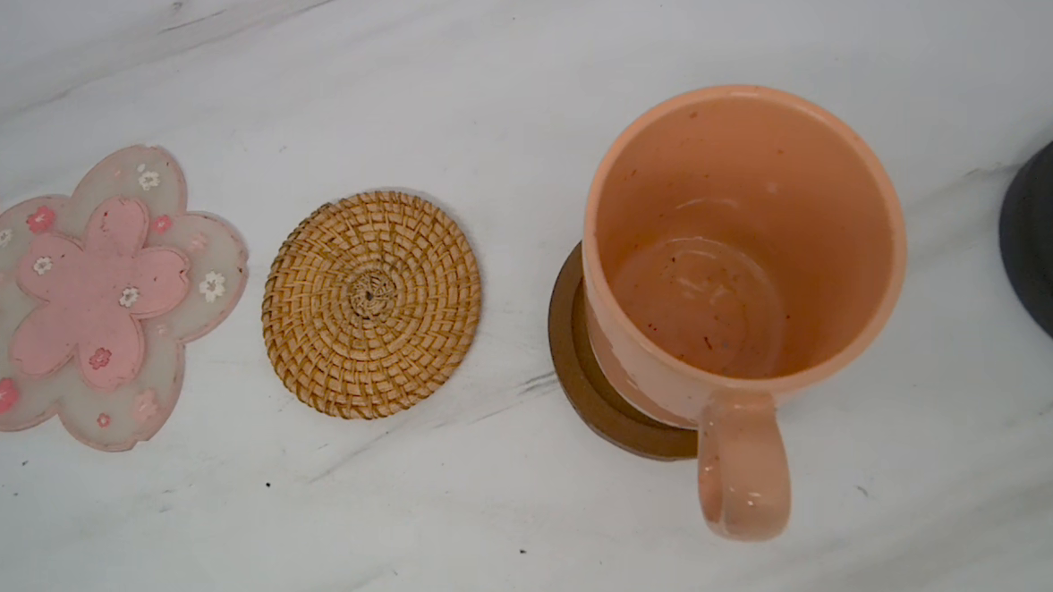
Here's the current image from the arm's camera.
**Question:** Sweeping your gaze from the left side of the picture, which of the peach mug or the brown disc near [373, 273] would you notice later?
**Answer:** The peach mug.

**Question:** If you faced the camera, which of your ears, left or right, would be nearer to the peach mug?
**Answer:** Left.

